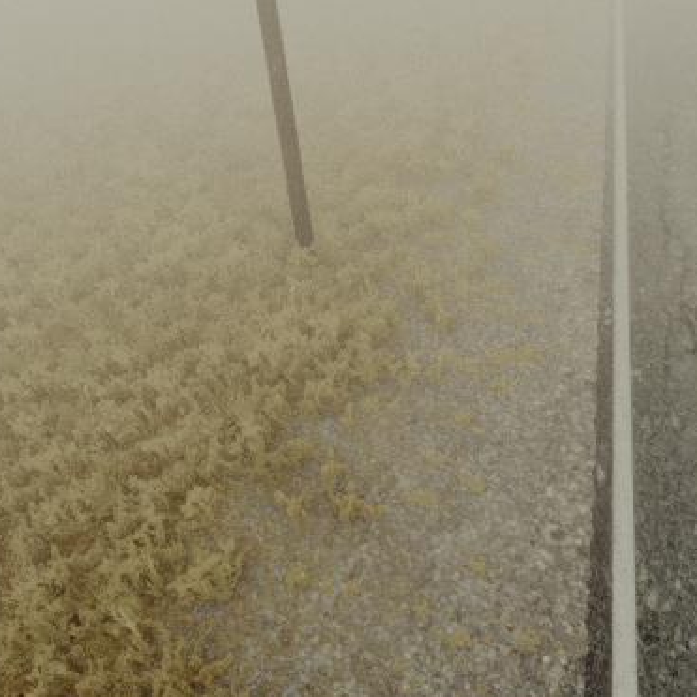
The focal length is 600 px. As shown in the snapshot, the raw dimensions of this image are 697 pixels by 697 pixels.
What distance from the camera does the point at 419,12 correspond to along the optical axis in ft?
67.5

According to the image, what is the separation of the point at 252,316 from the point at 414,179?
520cm

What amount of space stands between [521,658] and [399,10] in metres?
21.3

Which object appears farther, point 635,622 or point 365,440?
point 365,440

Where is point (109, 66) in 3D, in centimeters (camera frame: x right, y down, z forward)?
(-785, -929, 1842)

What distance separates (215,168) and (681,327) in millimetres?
9106

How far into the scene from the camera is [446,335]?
27.4ft

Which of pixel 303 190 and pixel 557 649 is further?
pixel 303 190

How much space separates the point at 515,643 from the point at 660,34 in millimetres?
16539

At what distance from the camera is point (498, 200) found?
10.8 meters

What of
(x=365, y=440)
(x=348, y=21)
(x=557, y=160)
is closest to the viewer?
(x=365, y=440)

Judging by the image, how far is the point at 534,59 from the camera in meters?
15.5

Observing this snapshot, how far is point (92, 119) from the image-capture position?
14593 mm

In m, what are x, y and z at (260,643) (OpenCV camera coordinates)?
(-0.81, 2.60, 5.60)

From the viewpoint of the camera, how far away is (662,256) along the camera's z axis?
8.94 metres

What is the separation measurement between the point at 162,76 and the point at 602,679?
18013 millimetres

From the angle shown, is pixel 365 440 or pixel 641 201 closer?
pixel 365 440

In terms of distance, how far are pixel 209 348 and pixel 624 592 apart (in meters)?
5.85

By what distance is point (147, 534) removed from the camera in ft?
21.2

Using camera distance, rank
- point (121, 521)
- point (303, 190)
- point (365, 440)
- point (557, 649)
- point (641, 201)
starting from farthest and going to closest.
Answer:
point (641, 201)
point (303, 190)
point (365, 440)
point (121, 521)
point (557, 649)

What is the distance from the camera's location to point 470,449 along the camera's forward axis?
6.96 metres

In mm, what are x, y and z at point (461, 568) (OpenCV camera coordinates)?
(1033, 2030, 5976)

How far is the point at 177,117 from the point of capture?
14.5 metres
